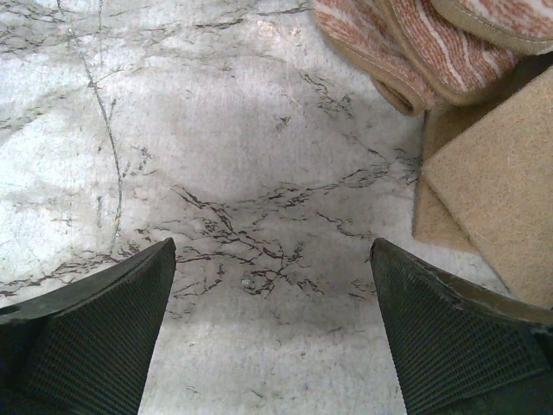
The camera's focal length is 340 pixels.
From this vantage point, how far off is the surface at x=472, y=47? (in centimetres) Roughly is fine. 18cm
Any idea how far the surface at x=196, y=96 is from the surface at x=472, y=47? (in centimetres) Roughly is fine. 16cm
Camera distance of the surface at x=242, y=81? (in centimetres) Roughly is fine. 21cm
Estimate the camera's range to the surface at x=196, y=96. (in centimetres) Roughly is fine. 20cm
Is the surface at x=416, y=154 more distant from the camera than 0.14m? yep
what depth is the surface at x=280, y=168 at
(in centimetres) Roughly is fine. 19cm
